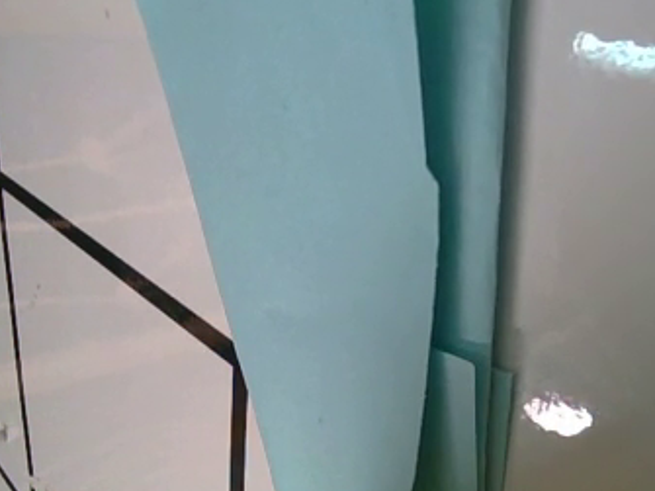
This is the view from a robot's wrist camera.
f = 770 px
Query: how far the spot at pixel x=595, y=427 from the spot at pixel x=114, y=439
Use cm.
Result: Approximately 11 centimetres.
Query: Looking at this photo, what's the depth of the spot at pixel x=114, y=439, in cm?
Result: Approximately 15 centimetres.
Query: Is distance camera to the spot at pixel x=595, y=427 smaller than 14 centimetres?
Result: Yes.
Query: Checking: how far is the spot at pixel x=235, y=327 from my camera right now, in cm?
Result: Approximately 10 centimetres.
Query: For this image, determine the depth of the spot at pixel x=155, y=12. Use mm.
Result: Approximately 101 millimetres.
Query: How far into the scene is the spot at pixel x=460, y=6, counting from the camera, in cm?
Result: Approximately 7 centimetres.
